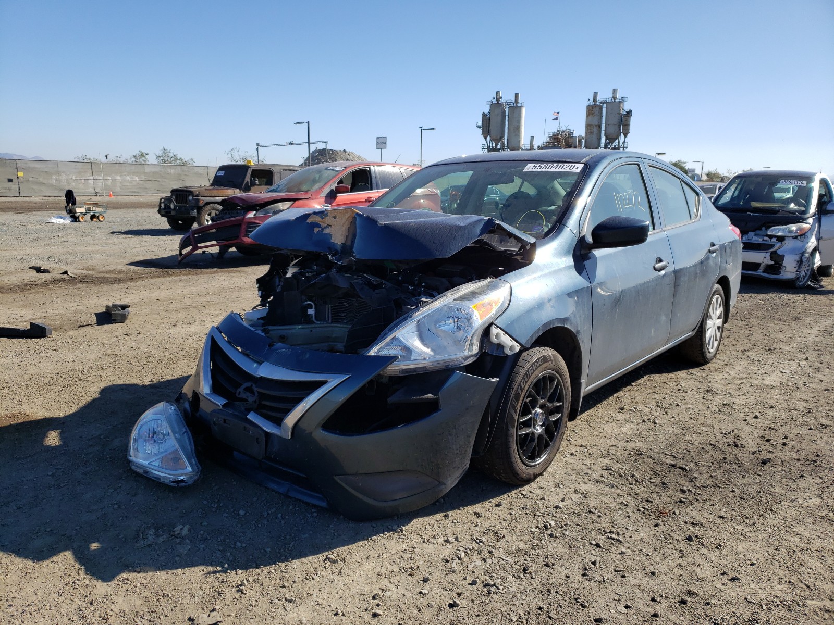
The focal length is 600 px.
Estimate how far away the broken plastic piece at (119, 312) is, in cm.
653.5
